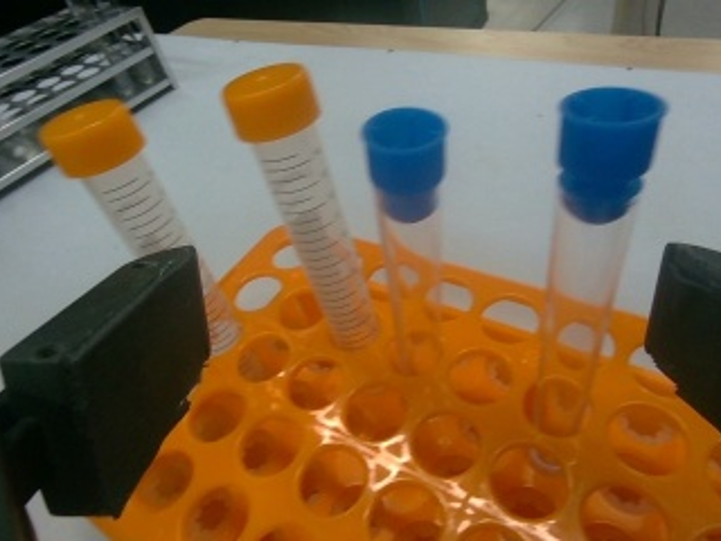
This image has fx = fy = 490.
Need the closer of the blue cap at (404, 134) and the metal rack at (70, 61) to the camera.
blue cap
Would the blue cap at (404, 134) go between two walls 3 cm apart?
yes
